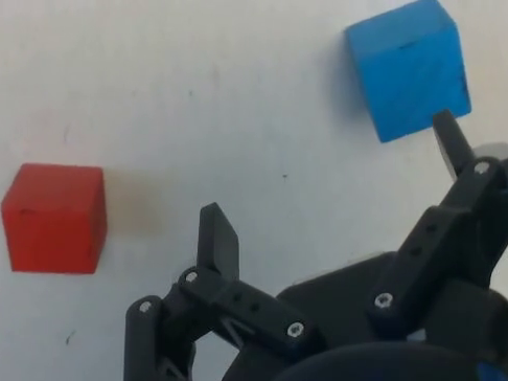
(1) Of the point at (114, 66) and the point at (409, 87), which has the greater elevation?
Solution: point at (409, 87)
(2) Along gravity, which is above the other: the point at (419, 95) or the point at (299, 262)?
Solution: point at (419, 95)
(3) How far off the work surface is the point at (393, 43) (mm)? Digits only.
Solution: 43
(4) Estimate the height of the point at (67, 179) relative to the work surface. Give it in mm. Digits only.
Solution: 17
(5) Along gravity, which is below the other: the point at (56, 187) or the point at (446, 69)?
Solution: point at (56, 187)
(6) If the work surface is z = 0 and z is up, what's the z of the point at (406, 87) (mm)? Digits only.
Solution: 51
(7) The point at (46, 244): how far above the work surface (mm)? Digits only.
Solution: 51
